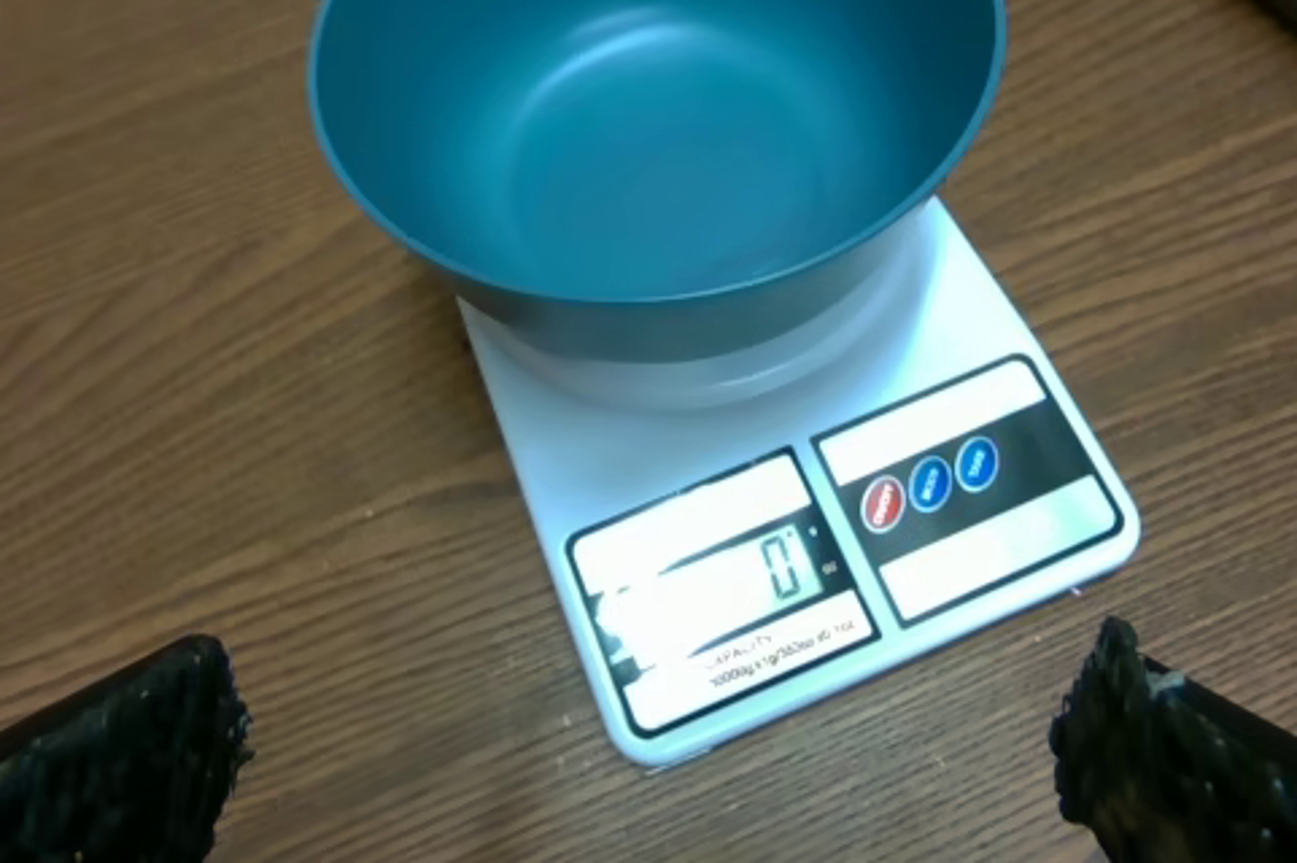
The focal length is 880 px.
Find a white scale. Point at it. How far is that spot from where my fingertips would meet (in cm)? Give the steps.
Where the fingertips would meet: at (661, 690), depth ≈ 9.5 cm
White scale: at (818, 497), depth ≈ 23.7 cm
Ahead = object depth - fingertip depth = 23.7 - 9.5 = 14.2 cm
Right of the fingertips ≈ 4.1 cm
Down from the fingertips ≈ -0.2 cm
Straight-line distance = sqrt(ahead^2 + right^2 + down^2) = sqrt(14.2^2 + 4.1^2 + (-0.2)^2) = 14.8 cm
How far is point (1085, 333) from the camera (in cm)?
27.4
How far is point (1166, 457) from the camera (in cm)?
25.3
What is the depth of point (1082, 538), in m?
0.230
